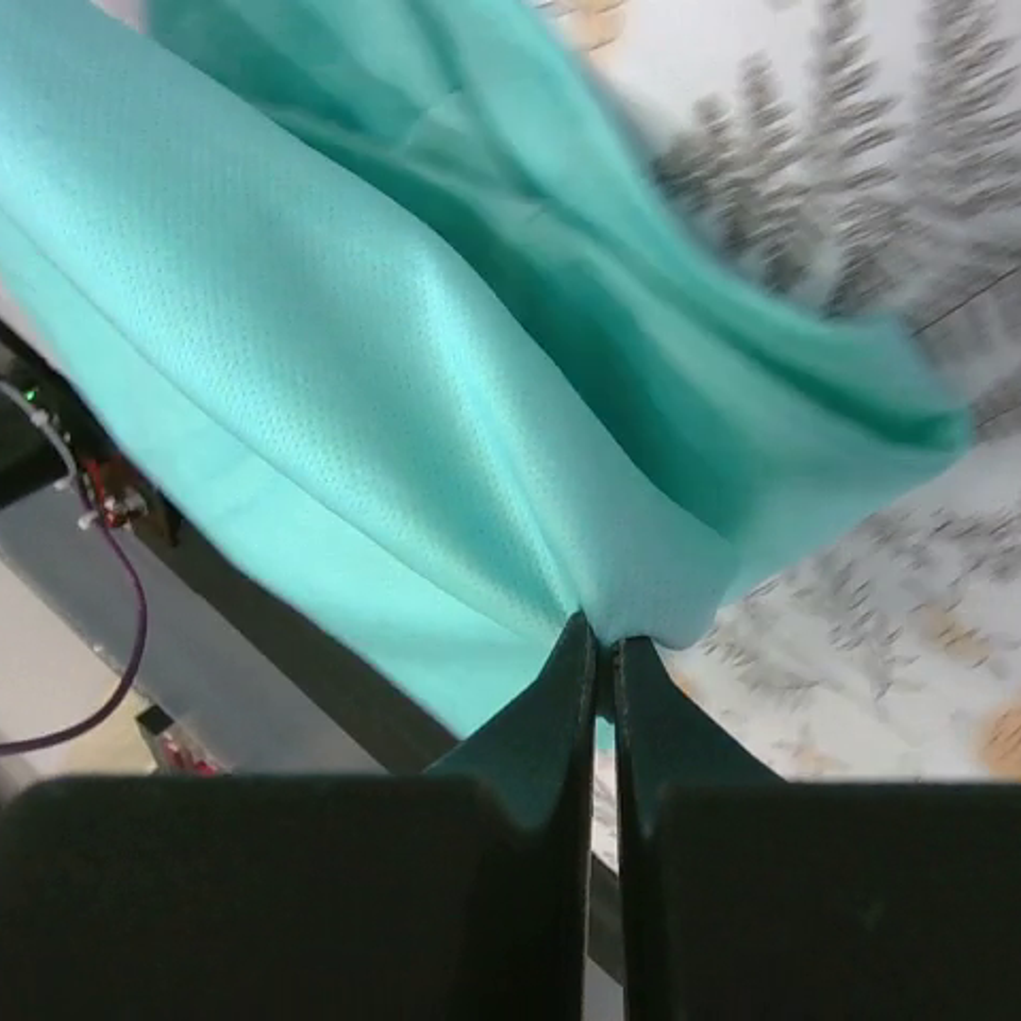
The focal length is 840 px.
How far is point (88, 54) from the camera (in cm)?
14.3
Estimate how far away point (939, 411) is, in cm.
15.9
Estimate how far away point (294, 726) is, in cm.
58.3
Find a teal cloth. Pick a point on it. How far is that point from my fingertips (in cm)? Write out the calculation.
Where the fingertips would meet: at (607, 627), depth: about 14.9 cm
Teal cloth: at (362, 275), depth: about 14.5 cm
Ahead = object depth - fingertip depth = 14.5 - 14.9 = -0.4 cm
Right of the fingertips: about -4.3 cm
Down from the fingertips: about -6.2 cm
Distance = sqrt(ahead^2 + right^2 + down^2) = sqrt((-0.4)^2 + (-4.3)^2 + (-6.2)^2) = 7.6 cm
